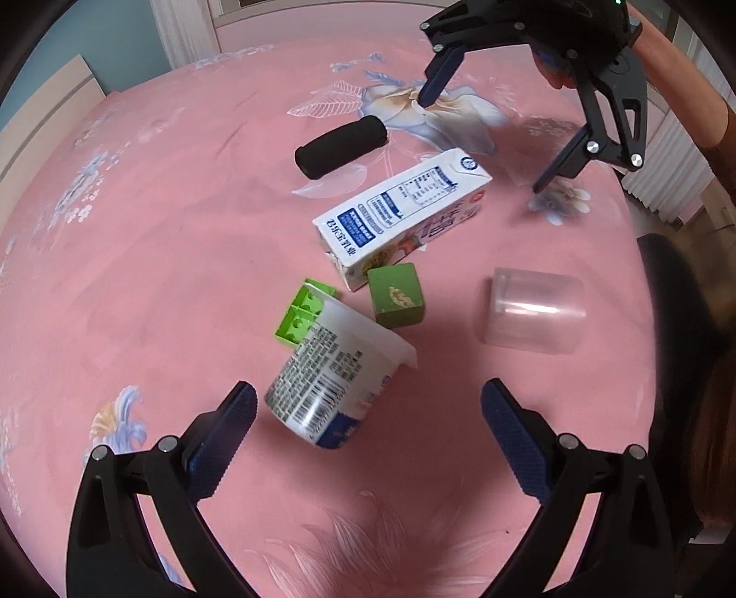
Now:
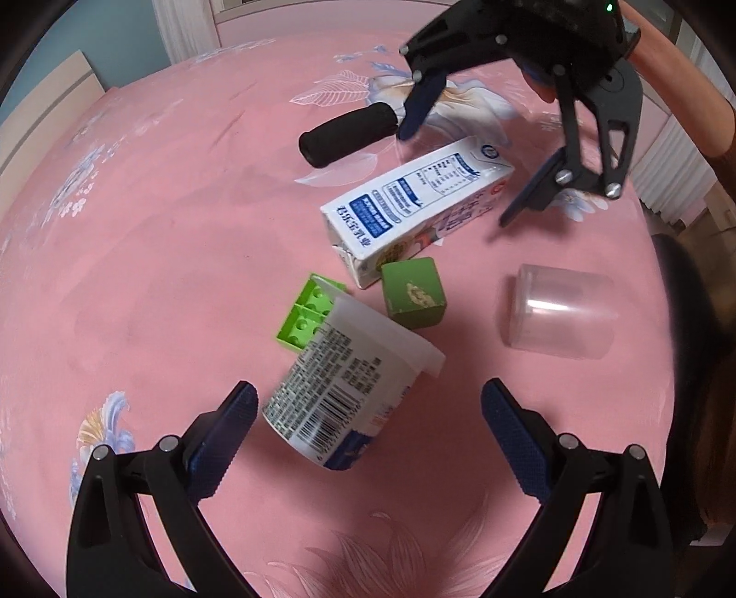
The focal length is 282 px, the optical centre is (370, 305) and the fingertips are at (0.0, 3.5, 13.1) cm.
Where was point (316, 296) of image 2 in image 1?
[310, 298]
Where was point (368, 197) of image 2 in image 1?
[354, 211]
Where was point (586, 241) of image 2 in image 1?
[564, 244]
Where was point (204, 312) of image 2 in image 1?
[211, 313]
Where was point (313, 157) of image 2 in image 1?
[308, 169]
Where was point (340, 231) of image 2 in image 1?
[329, 241]
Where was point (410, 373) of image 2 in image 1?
[389, 365]
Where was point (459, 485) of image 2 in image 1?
[438, 468]
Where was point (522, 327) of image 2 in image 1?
[495, 325]
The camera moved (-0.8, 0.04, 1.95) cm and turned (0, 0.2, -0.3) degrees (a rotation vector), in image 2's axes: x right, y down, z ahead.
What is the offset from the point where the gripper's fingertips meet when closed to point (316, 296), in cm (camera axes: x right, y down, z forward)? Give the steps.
In image 1: (310, 298)
Lens distortion: small
With the camera's turn undone = (310, 298) rotated by (0, -0.2, 0.3) degrees = (309, 298)
Disparity in x = 309 - 316 = -7 px, too small to triangulate
Depth by eye ≈ 15.1 cm
Right of the camera = (x - centre x) × depth / focal length = (316 - 370) × 15.1 / 282 = -2.9 cm
Down from the camera = (y - centre y) × depth / focal length = (296 - 305) × 15.1 / 282 = -0.5 cm
From the fingertips = (right, down, depth) - fingertips = (-2.9, -0.5, 15.1) - (0.0, 3.5, 13.1) = (-2.9, -4.0, 2.0) cm
If I closed now, would that point be between the fingertips? no
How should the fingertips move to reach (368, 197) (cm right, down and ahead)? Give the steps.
In image 1: (354, 211)
Lens distortion: small
With the camera's turn undone = (354, 211) rotated by (0, -0.2, 0.3) degrees = (354, 211)
Disparity in x = 354 - 368 = -14 px
Pixels from centre = 354 - 370 = -16 px
Depth = (focal length × move right - pixels from centre × move ahead) / disparity = (282 × (-0.8) - (-16) × 1.95) / (-14) = (-225.6 - (-31.2)) / (-14) = -194.4 / (-14) = 13.9 cm
Right of the camera ≈ -0.1 cm
Down from the camera ≈ -5.6 cm
From the fingertips = (right, down, depth) - fingertips = (-0.1, -5.6, 13.9) - (0.0, 3.5, 13.1) = (-0.1, -9.1, 0.8) cm
If I closed now, would that point be between the fingertips? no
